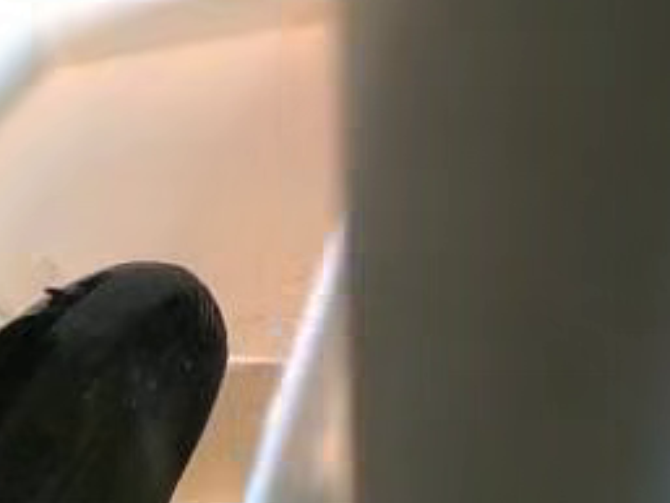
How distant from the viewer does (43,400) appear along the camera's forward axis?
0.074 m

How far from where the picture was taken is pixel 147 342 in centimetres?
8.6

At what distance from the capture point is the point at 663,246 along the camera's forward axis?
4.9cm

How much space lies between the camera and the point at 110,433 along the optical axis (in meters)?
0.077

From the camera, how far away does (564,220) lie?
0.154 feet

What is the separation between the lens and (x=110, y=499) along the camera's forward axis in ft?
0.250

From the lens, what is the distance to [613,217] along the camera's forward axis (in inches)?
1.86
